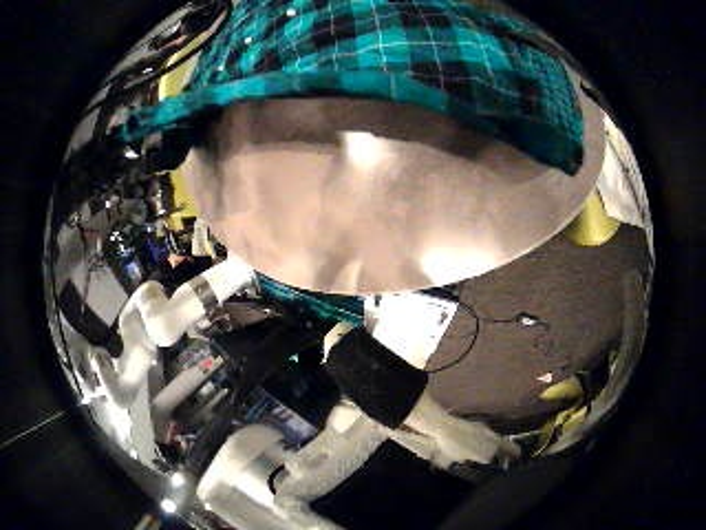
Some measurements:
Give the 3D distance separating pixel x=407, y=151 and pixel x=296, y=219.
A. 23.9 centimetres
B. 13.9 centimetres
B
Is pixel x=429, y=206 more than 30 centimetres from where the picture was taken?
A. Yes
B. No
B
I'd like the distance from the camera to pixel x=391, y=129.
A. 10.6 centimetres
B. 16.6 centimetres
A
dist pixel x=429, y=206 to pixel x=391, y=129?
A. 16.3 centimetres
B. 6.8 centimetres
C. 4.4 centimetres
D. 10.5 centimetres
B
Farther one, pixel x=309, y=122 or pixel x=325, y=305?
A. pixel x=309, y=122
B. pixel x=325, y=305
B
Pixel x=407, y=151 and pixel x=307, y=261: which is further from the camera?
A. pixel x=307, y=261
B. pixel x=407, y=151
A
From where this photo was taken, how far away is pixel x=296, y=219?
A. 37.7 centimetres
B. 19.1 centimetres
B
